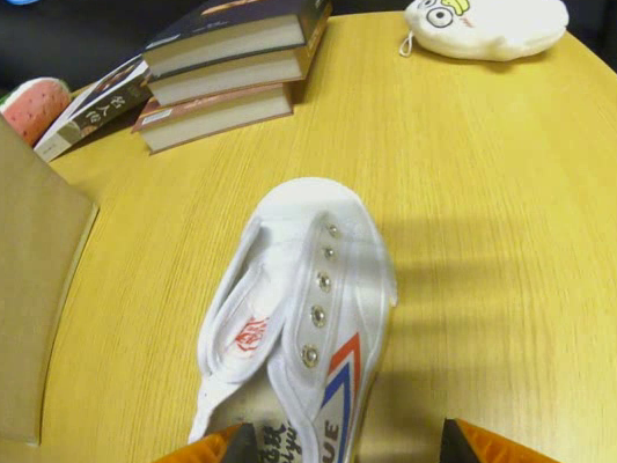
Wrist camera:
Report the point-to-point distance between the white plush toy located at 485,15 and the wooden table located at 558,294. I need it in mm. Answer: 329
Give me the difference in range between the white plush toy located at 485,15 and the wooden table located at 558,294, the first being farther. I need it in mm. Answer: 119
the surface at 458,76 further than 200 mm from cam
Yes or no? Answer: Yes
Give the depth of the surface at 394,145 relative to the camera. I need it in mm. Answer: 304
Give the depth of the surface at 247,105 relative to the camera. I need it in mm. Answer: 353
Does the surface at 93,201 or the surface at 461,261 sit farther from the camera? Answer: surface at 93,201
